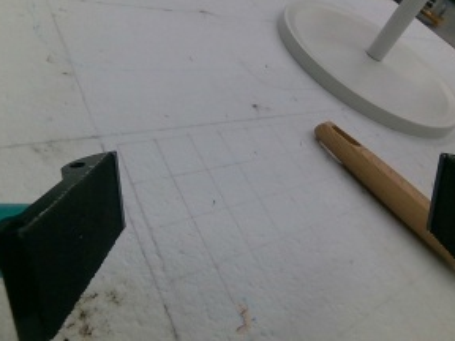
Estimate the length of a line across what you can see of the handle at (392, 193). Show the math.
True size ~ 2.0 cm
Edge pixels: (382, 205), (405, 180)
Size in pixels = sqrt((405 - 382)**2 + (205 - 180)**2) = 34 px
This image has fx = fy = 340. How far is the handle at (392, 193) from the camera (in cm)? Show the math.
Distance from the camera = focal length * true size / size in pixels = 340 * 2.0 / 34 = 20.0 cm
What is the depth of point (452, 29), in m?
3.624
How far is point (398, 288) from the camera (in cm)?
17.7
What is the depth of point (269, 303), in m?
0.144
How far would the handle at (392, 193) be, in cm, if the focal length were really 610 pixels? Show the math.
Distance from the camera = focal length * true size / size in pixels = 610 * 2.0 / 34 = 35.9 cm
